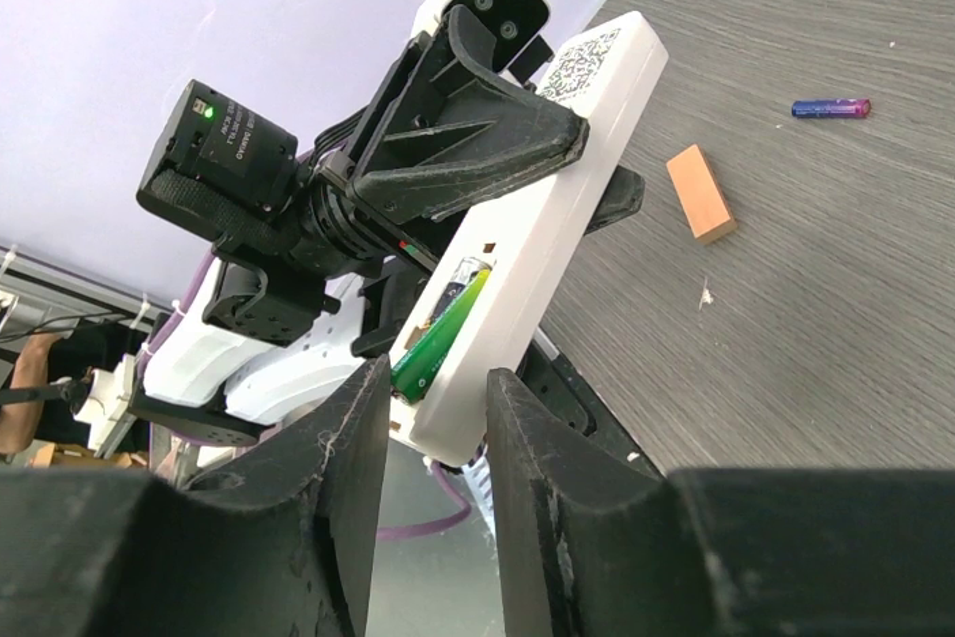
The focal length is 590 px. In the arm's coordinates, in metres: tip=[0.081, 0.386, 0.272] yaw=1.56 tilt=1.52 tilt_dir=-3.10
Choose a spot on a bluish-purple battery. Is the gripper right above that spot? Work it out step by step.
Bluish-purple battery: pixel (815, 106)
Where the gripper would land: (444, 382)
Offset right in the picture ≈ 0.095 m
Offset up in the picture ≈ 0.250 m
Picture right, in the arm's axes = (cos(yaw), sin(yaw)) = (cos(1.56), sin(1.56)) = (0.011, 1.000)
Picture up, in the arm's axes = (-sin(yaw), cos(yaw)) = (-1.000, 0.011)
Move = offset right · picture right + offset up · picture up = 0.095 · (0.011, 1.000) + 0.250 · (-1.000, 0.011) = (-0.249, 0.098) m
New position = tip + move = (0.081, 0.386) + (-0.249, 0.098) = (-0.168, 0.484) m
Length of the move = √((-0.249)² + 0.098²) = 0.268 m
Lined up (within 0.02 m)? 0.268 ≥ 0.02, so no
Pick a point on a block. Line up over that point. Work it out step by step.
Block: pixel (698, 193)
Where the gripper would land: (444, 382)
Offset right in the picture ≈ 0.013 m
Offset up in the picture ≈ 0.229 m
Picture right, in the arm's axes = (cos(yaw), sin(yaw)) = (cos(1.56), sin(1.56)) = (0.011, 1.000)
Picture up, in the arm's axes = (-sin(yaw), cos(yaw)) = (-1.000, 0.011)
Move = offset right · picture right + offset up · picture up = 0.013 · (0.011, 1.000) + 0.229 · (-1.000, 0.011) = (-0.229, 0.016) m
New position = tip + move = (0.081, 0.386) + (-0.229, 0.016) = (-0.148, 0.402) m
Length of the move = √((-0.229)² + 0.016²) = 0.230 m
Lined up to begin with (within 0.02 m)? 0.230 ≥ 0.02, so no
